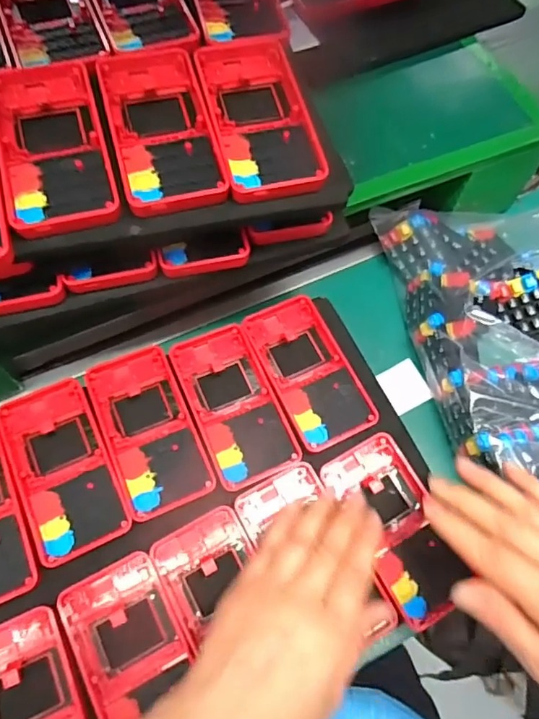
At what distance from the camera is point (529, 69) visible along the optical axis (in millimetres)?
735

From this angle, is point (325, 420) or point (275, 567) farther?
point (325, 420)

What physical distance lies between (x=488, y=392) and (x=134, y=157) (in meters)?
0.312

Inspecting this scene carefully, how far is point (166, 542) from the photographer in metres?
0.345

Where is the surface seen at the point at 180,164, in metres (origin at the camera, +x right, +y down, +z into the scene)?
(-0.056, -0.122, 0.324)

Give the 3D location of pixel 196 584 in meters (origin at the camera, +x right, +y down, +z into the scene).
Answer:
(-0.049, 0.151, 0.346)

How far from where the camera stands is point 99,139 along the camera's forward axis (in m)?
0.318

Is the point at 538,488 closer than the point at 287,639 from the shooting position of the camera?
No

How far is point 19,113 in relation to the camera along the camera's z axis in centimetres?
33.4

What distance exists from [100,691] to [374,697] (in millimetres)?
273

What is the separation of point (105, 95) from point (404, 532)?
1.163 ft

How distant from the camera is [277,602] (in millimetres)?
272

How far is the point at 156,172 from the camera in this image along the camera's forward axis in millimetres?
320

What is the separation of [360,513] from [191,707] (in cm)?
13.9

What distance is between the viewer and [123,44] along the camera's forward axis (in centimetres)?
36.4

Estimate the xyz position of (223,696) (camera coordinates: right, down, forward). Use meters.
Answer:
(-0.022, 0.160, 0.245)

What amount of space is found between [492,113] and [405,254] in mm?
139

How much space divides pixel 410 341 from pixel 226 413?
0.188 m

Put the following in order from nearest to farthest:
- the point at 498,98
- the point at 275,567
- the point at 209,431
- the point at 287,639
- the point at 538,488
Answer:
the point at 287,639 < the point at 275,567 < the point at 538,488 < the point at 209,431 < the point at 498,98

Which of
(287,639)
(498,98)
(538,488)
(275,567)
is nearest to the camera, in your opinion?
(287,639)

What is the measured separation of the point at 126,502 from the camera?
0.349 m

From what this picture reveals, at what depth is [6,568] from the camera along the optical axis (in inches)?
13.16
